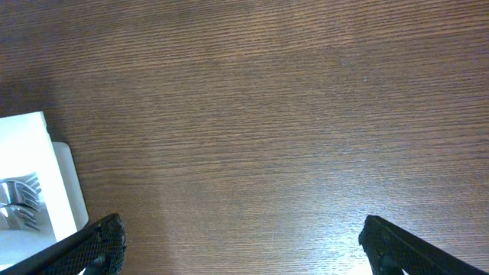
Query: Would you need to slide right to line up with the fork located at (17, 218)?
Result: no
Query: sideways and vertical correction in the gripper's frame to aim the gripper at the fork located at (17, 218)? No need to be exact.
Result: 0.21 m left, 0.10 m down
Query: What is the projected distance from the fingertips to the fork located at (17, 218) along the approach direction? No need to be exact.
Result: roughly 0.11 m
